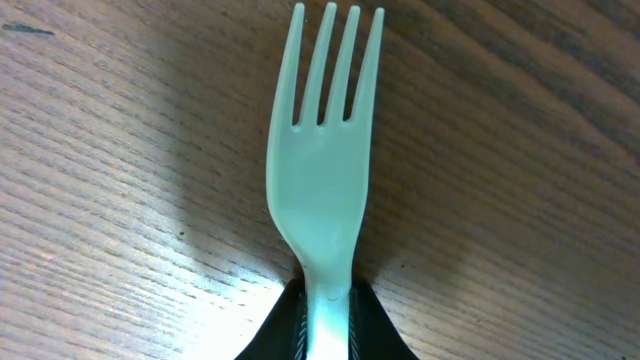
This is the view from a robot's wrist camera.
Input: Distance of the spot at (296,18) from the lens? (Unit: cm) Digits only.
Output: 7.3
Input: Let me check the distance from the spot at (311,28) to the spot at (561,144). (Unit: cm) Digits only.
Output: 7.0
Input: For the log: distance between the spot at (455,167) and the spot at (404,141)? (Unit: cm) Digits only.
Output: 1.6
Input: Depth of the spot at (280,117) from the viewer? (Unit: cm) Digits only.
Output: 7.9
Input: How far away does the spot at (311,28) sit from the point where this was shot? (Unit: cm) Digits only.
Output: 7.4
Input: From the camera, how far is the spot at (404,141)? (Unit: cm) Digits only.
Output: 8.3
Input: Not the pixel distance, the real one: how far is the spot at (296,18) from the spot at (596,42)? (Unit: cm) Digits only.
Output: 7.0
